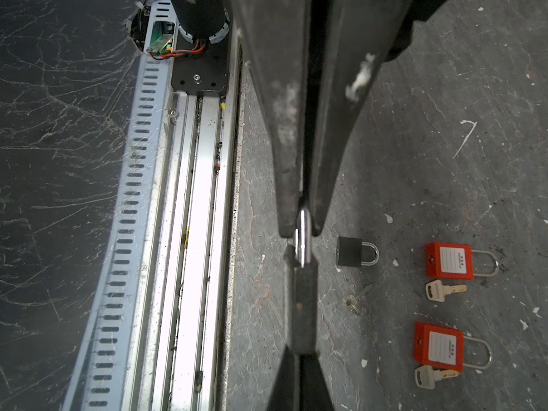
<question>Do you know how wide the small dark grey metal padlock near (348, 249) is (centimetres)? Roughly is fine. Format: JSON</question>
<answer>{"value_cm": 3}</answer>
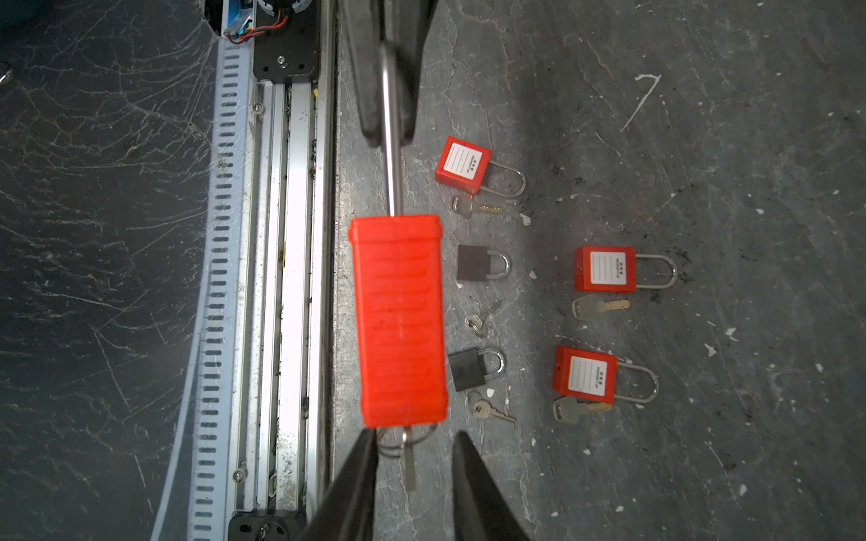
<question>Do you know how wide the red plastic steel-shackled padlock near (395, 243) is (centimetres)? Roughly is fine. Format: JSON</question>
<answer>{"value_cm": 2}</answer>
